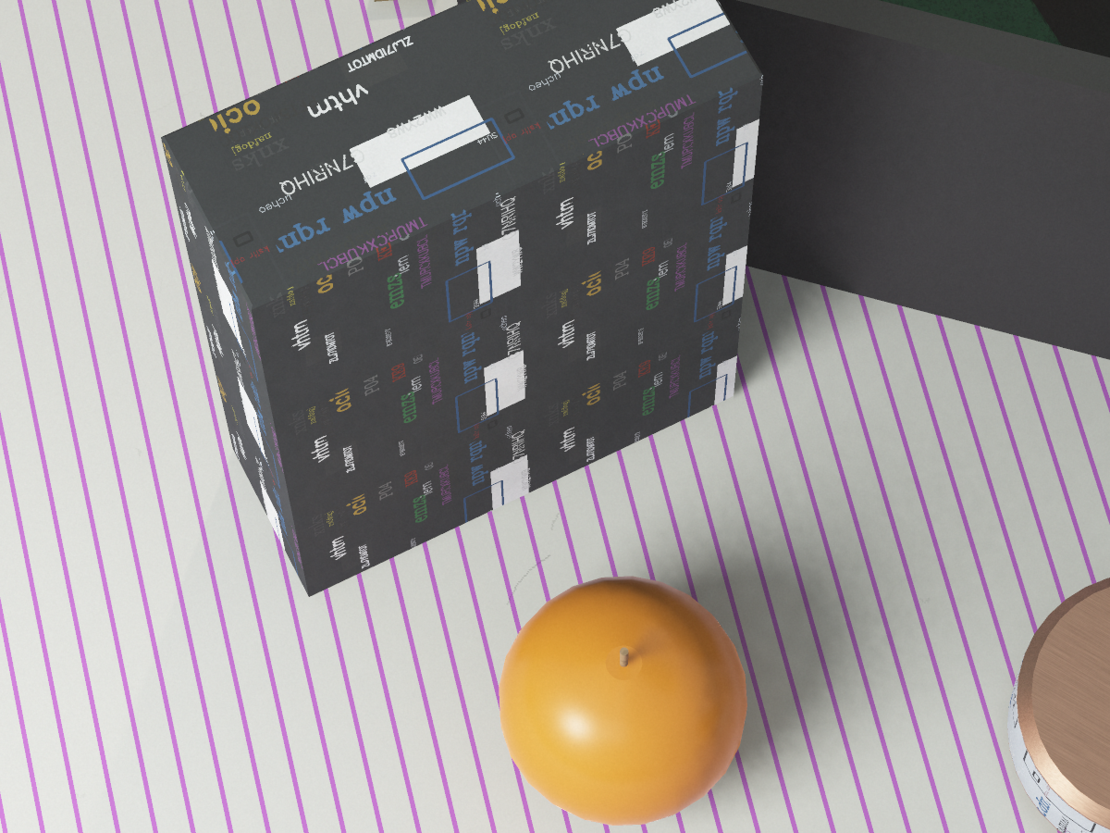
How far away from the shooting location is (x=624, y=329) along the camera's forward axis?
1.086 m

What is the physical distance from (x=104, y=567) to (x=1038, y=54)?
1.116ft

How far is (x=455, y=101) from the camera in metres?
0.976

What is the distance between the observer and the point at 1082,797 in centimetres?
109.0

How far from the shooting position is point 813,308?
1191 millimetres

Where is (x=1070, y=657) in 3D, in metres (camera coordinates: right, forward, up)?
(0.156, 1.107, -0.073)

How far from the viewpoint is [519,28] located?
0.985 metres

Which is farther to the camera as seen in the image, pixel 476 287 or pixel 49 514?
pixel 49 514

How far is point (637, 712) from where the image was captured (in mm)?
1067

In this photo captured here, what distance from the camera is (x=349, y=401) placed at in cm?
103.5

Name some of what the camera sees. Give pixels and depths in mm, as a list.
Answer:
- box (470,261): 993 mm

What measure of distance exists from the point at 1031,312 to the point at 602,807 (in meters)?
0.221

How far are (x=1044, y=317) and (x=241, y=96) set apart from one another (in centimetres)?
27.7

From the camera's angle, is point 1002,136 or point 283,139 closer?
point 283,139

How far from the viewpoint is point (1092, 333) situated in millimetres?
1170

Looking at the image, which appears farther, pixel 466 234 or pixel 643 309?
pixel 643 309

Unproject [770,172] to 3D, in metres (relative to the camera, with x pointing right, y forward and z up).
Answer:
(0.067, 1.132, 0.075)

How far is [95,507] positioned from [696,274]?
0.220 metres
